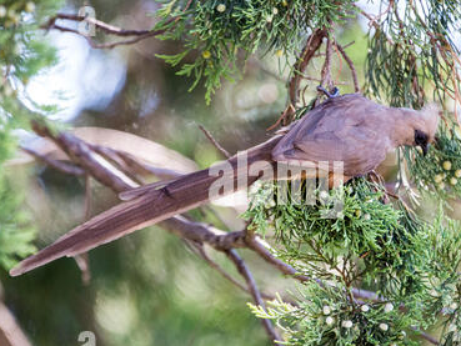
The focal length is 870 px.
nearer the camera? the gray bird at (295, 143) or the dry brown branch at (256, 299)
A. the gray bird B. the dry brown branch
A. the gray bird
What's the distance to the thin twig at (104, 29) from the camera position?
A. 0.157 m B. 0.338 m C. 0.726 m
C. 0.726 m
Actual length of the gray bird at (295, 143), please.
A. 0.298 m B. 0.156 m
A. 0.298 m
